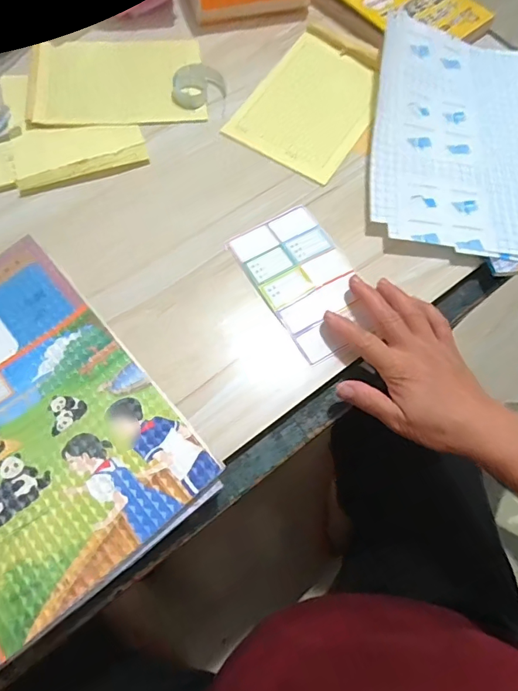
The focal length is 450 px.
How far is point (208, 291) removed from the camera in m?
0.418

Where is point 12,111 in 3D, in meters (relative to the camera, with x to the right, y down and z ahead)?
(-0.257, -0.243, 0.470)

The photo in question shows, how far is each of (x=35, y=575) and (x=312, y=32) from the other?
0.615 meters

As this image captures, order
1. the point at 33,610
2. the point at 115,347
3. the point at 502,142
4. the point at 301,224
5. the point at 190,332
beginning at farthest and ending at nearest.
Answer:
the point at 502,142 > the point at 301,224 > the point at 190,332 > the point at 115,347 > the point at 33,610

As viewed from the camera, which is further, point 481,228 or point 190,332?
point 481,228

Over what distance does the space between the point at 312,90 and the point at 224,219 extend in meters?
0.195

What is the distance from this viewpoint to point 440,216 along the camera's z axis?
17.46 inches

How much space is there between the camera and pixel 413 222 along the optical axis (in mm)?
436

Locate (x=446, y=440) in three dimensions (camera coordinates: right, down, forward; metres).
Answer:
(0.145, 0.074, 0.349)

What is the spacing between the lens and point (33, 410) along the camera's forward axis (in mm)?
337

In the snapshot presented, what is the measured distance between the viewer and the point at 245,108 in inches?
19.54

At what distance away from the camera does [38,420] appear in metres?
0.334

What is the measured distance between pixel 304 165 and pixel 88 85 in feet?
0.823

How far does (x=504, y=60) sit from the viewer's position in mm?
544

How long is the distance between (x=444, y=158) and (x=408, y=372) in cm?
25.8

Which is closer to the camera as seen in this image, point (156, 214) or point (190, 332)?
point (190, 332)

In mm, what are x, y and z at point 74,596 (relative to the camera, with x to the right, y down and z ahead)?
(-120, 162, 292)

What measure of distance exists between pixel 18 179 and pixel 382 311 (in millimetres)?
367

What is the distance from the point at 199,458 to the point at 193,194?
0.949 feet

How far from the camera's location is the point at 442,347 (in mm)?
378

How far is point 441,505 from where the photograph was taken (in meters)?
0.448

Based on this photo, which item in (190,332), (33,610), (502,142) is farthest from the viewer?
(502,142)

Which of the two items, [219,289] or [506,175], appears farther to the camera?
[506,175]
